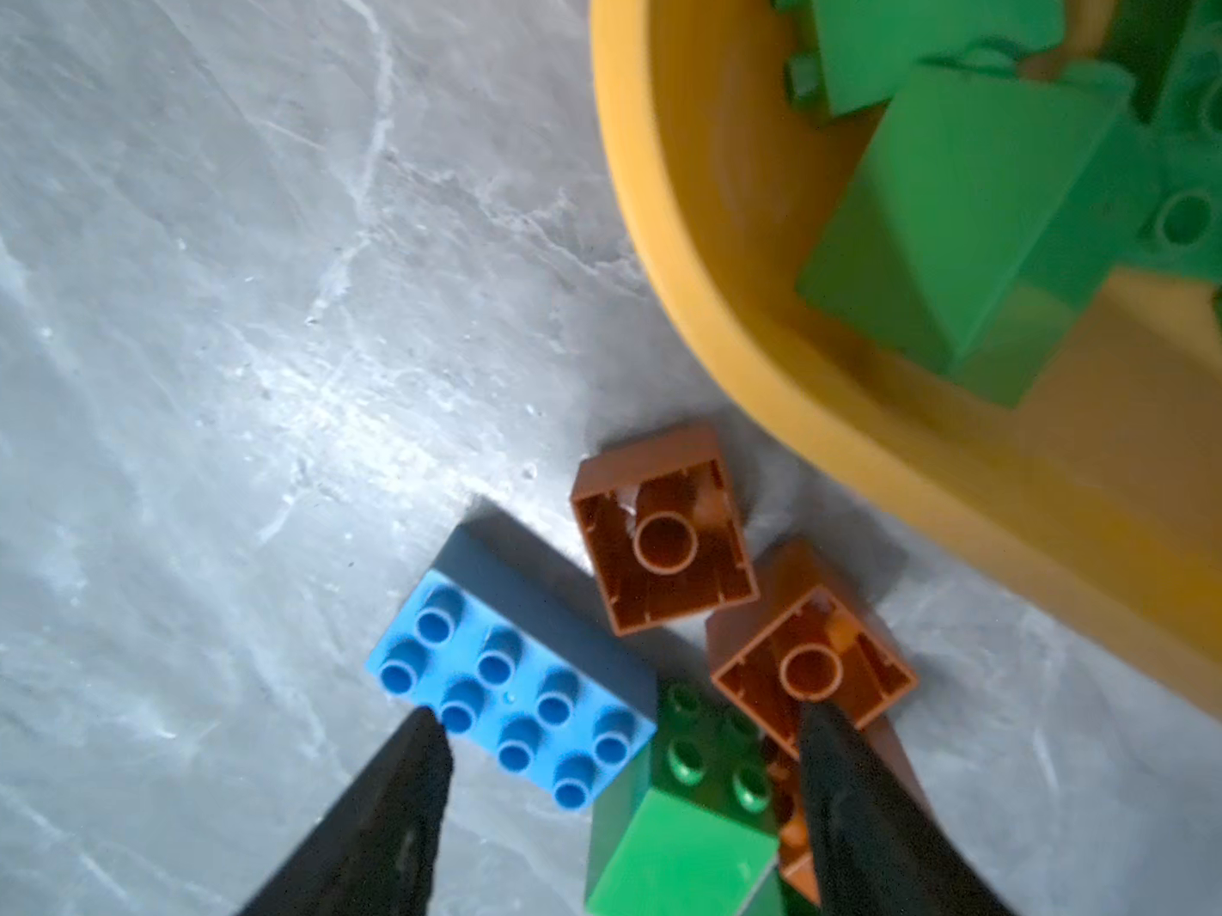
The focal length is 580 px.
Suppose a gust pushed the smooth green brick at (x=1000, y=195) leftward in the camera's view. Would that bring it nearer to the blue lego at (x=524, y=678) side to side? Yes
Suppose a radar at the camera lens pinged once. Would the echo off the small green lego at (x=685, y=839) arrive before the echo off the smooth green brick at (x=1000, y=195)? No
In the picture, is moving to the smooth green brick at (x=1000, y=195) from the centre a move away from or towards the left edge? Away from
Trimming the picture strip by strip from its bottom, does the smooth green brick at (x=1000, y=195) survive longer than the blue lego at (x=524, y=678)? Yes
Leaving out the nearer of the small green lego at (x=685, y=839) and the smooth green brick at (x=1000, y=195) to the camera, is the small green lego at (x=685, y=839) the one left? Yes
